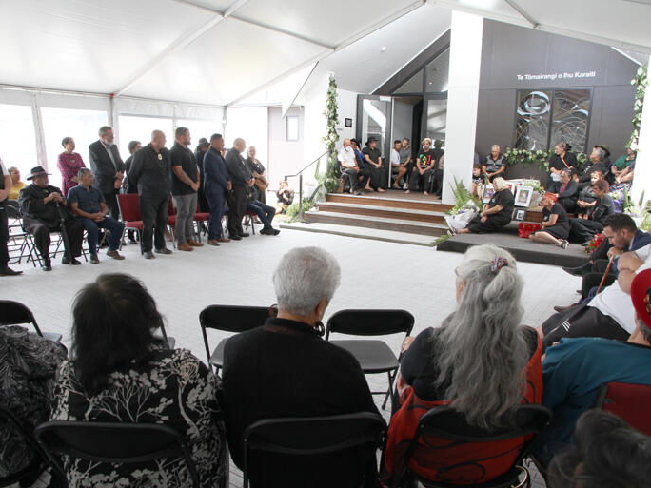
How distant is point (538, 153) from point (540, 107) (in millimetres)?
1115

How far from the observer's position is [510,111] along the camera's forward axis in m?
11.6

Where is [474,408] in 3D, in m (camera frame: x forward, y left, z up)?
(1.42, -0.45, -0.50)

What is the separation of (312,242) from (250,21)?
12.0ft

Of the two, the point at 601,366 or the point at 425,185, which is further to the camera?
the point at 425,185

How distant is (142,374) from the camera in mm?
1382

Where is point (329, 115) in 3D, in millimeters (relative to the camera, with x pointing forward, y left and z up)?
(10828, -99, 2975)

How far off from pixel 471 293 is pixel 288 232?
755 cm

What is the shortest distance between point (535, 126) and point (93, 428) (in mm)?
12074

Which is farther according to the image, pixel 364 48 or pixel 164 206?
pixel 364 48

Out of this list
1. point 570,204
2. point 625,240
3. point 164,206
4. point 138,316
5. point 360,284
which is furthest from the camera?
point 570,204

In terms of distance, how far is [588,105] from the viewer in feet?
35.2

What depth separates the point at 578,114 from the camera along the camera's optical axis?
1087 cm

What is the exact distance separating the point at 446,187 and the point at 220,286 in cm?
537

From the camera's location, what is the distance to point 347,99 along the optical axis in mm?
11717

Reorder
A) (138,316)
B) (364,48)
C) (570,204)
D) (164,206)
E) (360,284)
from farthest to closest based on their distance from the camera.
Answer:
(364,48) > (570,204) > (164,206) > (360,284) > (138,316)

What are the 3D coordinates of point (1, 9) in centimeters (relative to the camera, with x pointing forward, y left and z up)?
(555, 384, 277)

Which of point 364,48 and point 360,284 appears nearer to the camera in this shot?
point 360,284

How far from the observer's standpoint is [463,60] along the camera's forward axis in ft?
28.2

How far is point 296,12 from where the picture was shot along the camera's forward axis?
7.22 meters

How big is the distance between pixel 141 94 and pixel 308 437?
906 cm

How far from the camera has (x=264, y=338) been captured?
146cm

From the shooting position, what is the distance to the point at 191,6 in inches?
255
